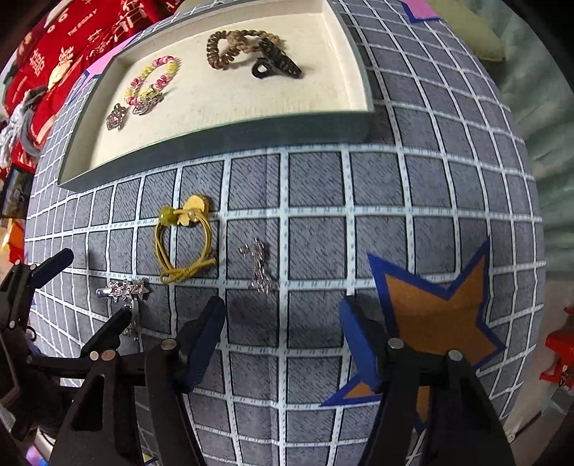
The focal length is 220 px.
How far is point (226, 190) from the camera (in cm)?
13.6
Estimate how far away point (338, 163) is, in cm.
12.8
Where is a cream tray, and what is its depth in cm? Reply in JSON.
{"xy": [210, 112], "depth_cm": 14.1}
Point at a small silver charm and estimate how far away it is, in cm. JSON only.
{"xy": [262, 282], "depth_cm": 12.8}
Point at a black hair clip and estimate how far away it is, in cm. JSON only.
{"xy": [273, 60], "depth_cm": 11.8}
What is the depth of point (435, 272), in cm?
11.4
